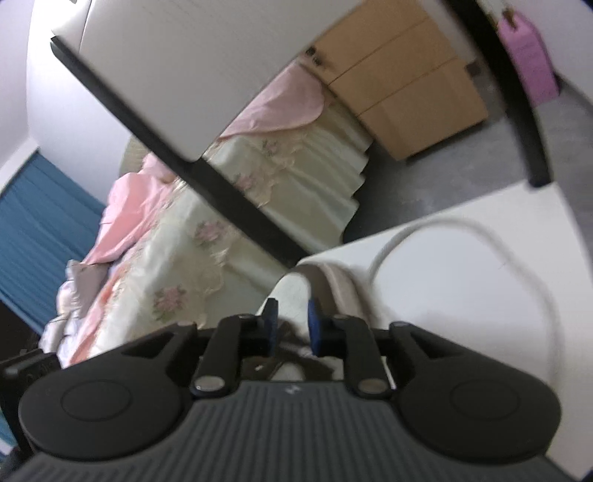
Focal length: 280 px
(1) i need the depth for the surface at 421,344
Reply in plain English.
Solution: Around 3 in.
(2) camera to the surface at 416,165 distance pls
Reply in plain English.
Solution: I'd say 36 in.
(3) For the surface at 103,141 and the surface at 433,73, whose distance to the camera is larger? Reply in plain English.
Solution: The surface at 103,141 sits farther back.
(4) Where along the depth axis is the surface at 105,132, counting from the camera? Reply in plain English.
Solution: The camera is 69 in from the surface at 105,132.
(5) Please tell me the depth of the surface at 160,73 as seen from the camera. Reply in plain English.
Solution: Depth: 8 in.
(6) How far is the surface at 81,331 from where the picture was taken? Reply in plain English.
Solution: 21 in, roughly.
